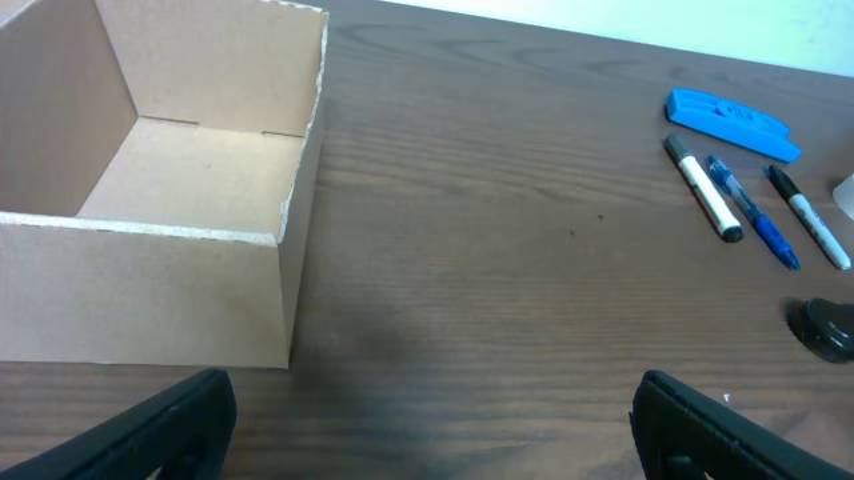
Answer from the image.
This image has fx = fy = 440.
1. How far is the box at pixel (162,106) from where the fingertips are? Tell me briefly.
Straight-line range from the fingertips to the box: 31.0 centimetres.
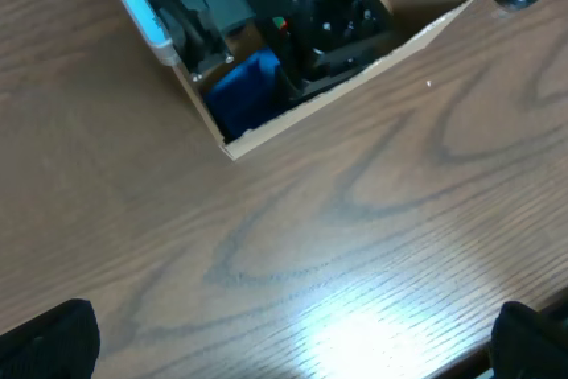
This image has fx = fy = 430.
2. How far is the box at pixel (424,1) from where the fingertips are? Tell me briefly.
Straight-line range from the fingertips to the box: 30.2 centimetres.
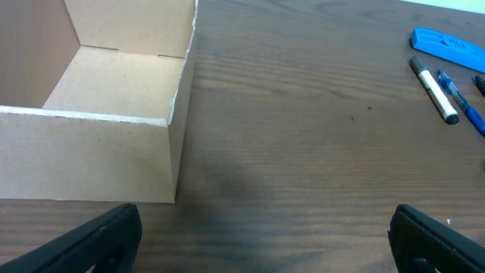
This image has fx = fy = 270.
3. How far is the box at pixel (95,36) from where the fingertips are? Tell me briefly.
Straight-line range from the fingertips to the box: 31.0 centimetres.
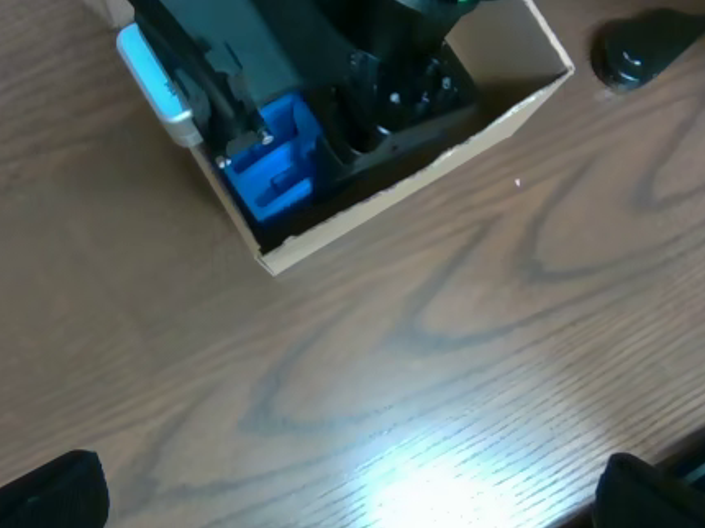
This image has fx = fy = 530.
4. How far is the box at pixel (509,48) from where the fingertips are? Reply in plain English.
Straight-line range from the fingertips to the box at pixel (509,48): 29.2 centimetres.
